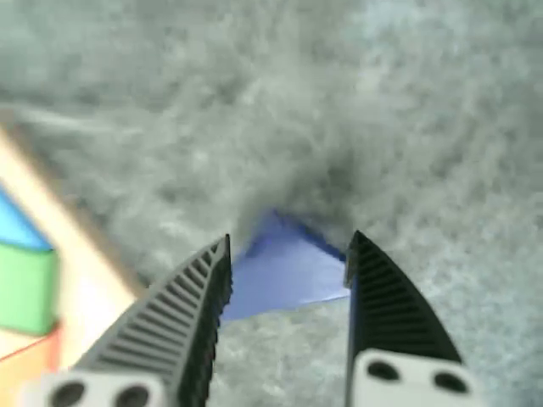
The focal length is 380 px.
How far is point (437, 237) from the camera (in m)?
0.13
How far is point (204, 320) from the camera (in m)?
0.09
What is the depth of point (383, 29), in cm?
10.6
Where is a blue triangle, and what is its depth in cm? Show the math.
Location: (289, 269)
Endpoints: (269, 214), (287, 308)
Apparent size = √((287 - 269)² + (308 - 214)²) = 96 px
True size ≈ 3.3 cm
Distance from the camera = focal length × true size / apparent size = 380 × 3.3 / 96 = 13.1 cm
